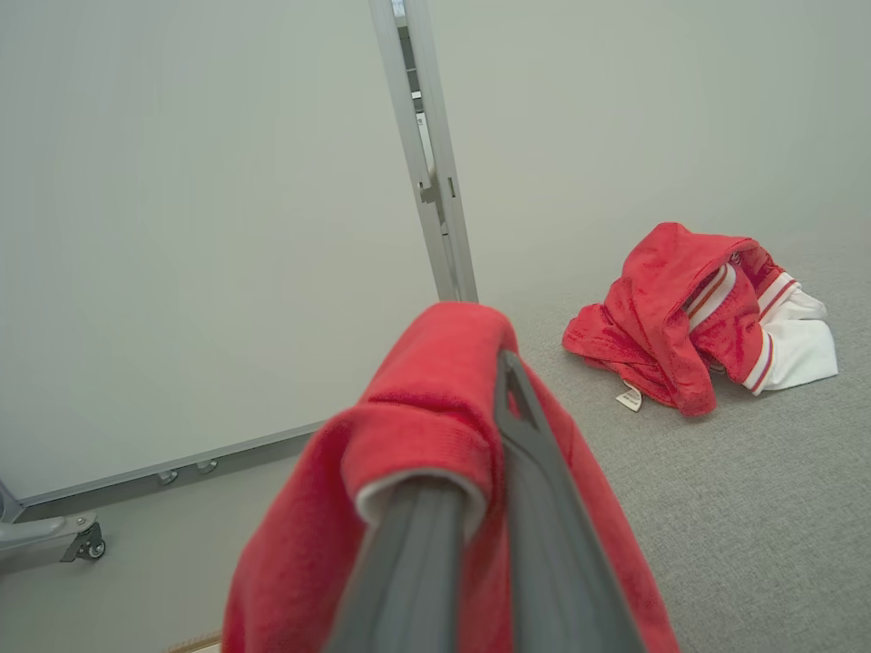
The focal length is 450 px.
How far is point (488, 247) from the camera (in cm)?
85.9
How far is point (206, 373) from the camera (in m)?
0.852
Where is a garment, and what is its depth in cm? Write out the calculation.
Pixel: (705, 309)
Edges: (624, 263), (770, 389)
Size in the image = sqrt((770 - 624)^2 + (389 - 263)^2) = 193 px
Physical size ≈ 15.0 cm
Depth = focal length * physical size / size in the image = 450 * 15.0 / 193 = 35.0 cm
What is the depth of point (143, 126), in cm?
68.4
